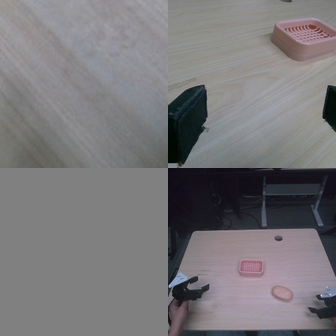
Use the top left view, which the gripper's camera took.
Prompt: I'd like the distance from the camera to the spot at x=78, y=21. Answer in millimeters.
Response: 133 mm

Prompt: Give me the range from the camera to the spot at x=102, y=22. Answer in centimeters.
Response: 13.3 cm

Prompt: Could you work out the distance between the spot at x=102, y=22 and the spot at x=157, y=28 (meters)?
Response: 0.019 m

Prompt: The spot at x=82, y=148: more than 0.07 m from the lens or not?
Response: yes

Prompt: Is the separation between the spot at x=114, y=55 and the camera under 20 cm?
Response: yes

